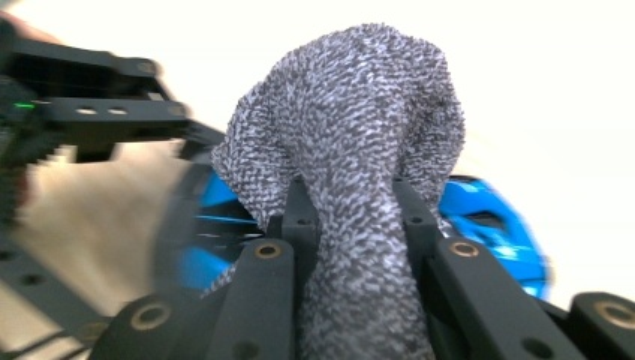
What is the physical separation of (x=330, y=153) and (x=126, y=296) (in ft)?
0.427

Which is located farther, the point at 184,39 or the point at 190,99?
the point at 184,39

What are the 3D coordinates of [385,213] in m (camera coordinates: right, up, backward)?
(0.014, -0.007, -0.069)

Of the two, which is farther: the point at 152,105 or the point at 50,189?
the point at 50,189

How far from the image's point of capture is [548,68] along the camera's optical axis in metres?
0.190

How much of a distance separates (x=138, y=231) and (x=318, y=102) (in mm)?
132

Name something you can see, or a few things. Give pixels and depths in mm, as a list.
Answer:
- car (485,218): 128 mm
- cloth (352,150): 74 mm

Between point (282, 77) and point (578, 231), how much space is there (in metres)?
0.146

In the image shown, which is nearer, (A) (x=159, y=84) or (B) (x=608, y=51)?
(A) (x=159, y=84)

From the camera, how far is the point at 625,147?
161 millimetres

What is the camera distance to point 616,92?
0.177m

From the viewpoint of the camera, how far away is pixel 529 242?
0.405ft

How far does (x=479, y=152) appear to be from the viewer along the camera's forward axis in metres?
0.168

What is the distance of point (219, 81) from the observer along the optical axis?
211 mm

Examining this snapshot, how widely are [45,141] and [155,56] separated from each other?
144 mm

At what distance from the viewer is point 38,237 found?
0.552 feet

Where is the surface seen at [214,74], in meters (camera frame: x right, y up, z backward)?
(-0.068, 0.070, -0.215)

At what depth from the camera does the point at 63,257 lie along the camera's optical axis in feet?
0.530
